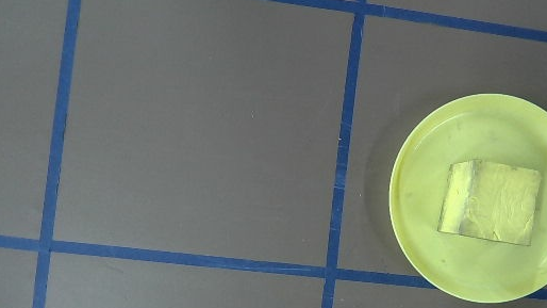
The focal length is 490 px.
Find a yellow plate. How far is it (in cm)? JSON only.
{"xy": [498, 128], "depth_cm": 44.9}
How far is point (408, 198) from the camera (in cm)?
44.2
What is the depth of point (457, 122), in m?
0.45
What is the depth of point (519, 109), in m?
0.44
